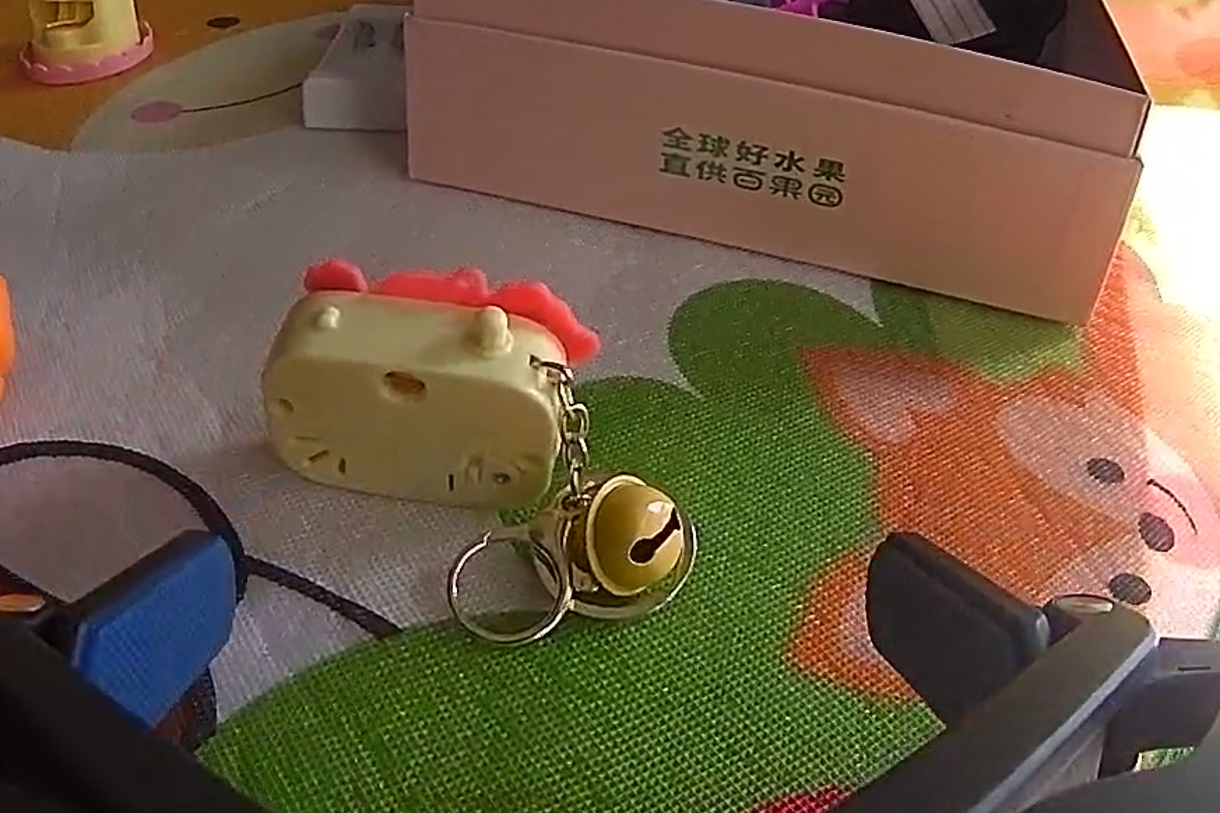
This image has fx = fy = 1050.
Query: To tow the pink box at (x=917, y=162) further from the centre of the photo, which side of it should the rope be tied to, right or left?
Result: right
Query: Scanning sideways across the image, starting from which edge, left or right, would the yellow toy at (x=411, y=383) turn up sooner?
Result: left
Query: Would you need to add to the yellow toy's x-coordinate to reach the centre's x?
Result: yes
